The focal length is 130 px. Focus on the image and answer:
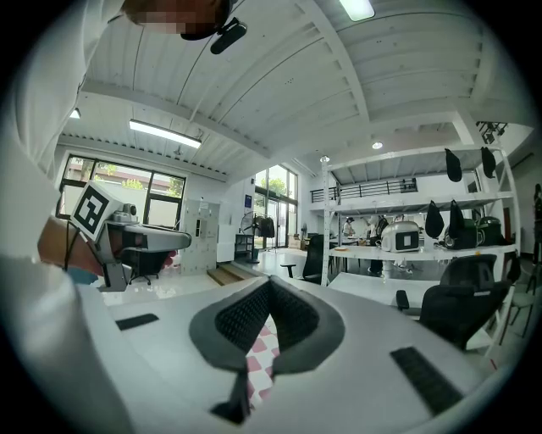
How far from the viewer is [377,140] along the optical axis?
12.749 feet

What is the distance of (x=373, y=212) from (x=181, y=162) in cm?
405.2

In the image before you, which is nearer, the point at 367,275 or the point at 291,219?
the point at 367,275

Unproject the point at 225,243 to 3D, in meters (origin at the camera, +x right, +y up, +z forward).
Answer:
(-1.206, -0.752, 3.241)

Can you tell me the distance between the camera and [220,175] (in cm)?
354.8

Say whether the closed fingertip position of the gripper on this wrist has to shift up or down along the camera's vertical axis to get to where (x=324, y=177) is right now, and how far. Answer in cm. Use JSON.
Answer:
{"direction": "up", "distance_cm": 43.4}

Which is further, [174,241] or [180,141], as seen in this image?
[180,141]

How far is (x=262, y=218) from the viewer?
173.06 inches

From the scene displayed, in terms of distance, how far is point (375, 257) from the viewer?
0.83 metres

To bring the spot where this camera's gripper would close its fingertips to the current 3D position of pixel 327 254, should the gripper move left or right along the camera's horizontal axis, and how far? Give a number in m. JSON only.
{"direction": "right", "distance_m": 0.530}

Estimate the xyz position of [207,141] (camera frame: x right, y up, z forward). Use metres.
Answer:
(-1.251, 1.448, 2.139)

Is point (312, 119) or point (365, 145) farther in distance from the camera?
point (365, 145)

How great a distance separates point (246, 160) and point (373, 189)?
5.47m

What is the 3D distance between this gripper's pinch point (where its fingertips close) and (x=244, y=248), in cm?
406.6

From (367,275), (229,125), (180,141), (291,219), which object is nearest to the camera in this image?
(180,141)

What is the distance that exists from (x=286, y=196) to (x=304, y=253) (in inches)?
106.36

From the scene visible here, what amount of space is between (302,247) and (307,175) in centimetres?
412.6

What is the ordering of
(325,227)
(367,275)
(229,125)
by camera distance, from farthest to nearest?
(367,275)
(229,125)
(325,227)

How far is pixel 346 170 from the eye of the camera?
1.20m

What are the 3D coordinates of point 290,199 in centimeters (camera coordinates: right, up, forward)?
(90.5, 75.6, 607.2)

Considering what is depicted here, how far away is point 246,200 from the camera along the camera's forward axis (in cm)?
420.0

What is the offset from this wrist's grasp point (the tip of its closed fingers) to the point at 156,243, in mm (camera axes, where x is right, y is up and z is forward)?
(-164, 11, 44)

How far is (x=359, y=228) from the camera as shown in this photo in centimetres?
508.4

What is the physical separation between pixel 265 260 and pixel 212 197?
7.659 ft

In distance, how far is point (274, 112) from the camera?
61.29 inches

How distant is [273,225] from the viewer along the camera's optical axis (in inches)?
180.83

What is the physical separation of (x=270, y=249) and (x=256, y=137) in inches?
165.04
